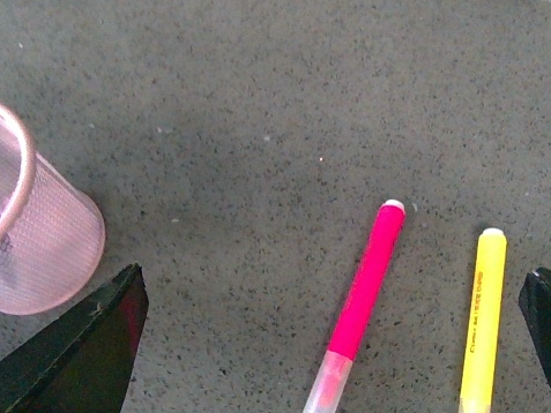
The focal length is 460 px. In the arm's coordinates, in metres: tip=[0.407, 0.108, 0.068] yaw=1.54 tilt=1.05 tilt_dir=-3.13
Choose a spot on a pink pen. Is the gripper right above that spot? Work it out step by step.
Pink pen: pixel (322, 403)
Going straight down, the gripper lands at: (319, 373)
Gap right in the image ~ 0.001 m
Gap up in the image ~ -0.014 m
Image right, in the arm's axes = (cos(yaw), sin(yaw)) = (cos(1.54), sin(1.54)) = (0.031, 1.000)
Image up, in the arm's axes = (-sin(yaw), cos(yaw)) = (-1.000, 0.031)
Move = gap right * image right + gap up * image up = 0.001 * (0.031, 1.000) + (-0.014) * (-1.000, 0.031) = (0.014, 0.001) m
New position = tip + move = (0.407, 0.108) + (0.014, 0.001) = (0.421, 0.109) m
Length of the move = sqrt(0.014**2 + 0.001**2) = 0.014 m
Lined up (within 0.02 m)? 0.014 < 0.02, so yes
